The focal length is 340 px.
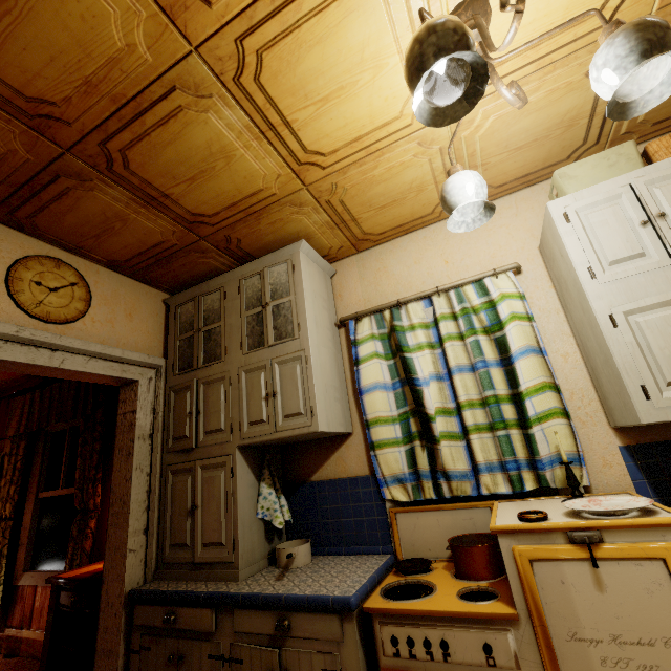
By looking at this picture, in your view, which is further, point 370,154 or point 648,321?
point 370,154

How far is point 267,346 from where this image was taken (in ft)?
7.39

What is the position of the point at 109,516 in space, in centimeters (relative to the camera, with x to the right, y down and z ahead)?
(-152, 121, 225)

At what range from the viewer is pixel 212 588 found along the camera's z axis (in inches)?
72.5

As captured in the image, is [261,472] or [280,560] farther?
[261,472]

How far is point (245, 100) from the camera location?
150cm

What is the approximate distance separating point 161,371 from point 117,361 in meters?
0.33

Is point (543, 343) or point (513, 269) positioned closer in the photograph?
point (543, 343)

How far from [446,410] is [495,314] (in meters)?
0.66

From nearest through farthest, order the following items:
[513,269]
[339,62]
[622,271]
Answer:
[339,62], [622,271], [513,269]

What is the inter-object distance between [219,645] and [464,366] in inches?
78.6

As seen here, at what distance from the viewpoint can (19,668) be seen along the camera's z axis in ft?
9.95

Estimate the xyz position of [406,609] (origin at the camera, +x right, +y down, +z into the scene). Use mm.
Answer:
(291, 1128, 1381)

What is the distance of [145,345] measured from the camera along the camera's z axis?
2604 millimetres

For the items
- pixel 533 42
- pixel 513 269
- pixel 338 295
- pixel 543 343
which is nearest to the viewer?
pixel 533 42

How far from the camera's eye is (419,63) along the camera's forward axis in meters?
0.91

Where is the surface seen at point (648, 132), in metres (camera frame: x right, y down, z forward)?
(1.83, -1.19, 1.96)

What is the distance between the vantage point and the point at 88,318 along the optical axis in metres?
2.27

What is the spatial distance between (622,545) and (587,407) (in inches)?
32.7

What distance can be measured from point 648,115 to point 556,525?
221cm

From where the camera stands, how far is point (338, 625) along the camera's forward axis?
4.83 feet

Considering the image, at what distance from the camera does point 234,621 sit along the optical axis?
1.69 metres

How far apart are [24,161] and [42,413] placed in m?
3.30
